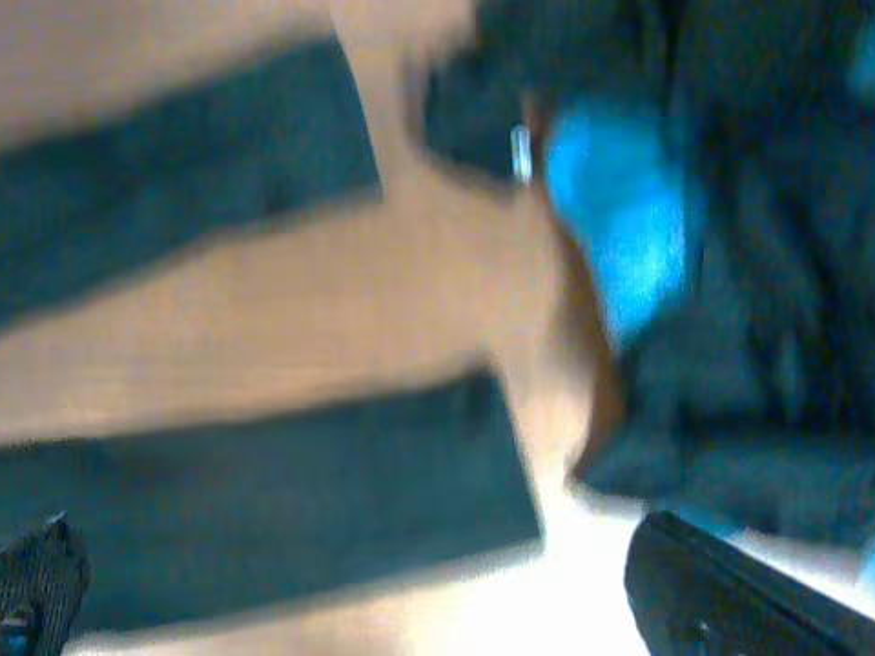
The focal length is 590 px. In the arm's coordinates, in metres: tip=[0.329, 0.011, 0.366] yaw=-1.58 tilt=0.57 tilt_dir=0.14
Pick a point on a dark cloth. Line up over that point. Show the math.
Dark cloth: at (782, 372)
Spot straight below the gripper: (399, 433)
Gap right in the picture ≈ 0.235 m
Gap up in the picture ≈ 0.043 m
Picture right, in the arm's axes = (cos(yaw), sin(yaw)) = (cos(-1.58), sin(-1.58)) = (-0.009, -1.000)
Picture up, in the arm's axes = (-sin(yaw), cos(yaw)) = (1.000, -0.009)
Move = gap right × picture right + gap up × picture up = 0.235 × (-0.009, -1.000) + 0.043 × (1.000, -0.009) = (0.041, -0.235) m
New position = tip + move = (0.329, 0.011) + (0.041, -0.235) = (0.370, -0.224) m
Distance to move = √(0.041² + (-0.235)²) = 0.239 m
Lined up to begin with (within 0.02 m)? 0.239 ≥ 0.02, so no
